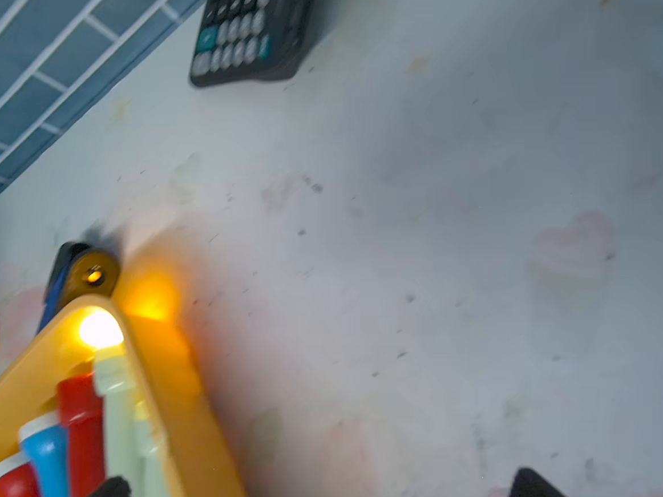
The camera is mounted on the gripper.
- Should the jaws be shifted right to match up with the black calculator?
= no
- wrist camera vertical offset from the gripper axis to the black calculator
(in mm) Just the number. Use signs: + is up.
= 100
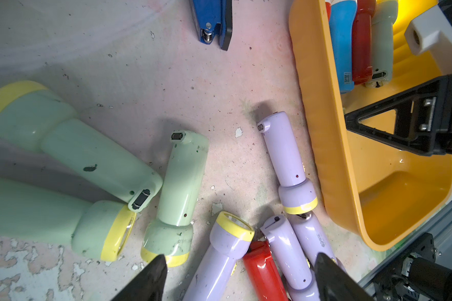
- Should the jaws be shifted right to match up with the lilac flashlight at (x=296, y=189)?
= yes
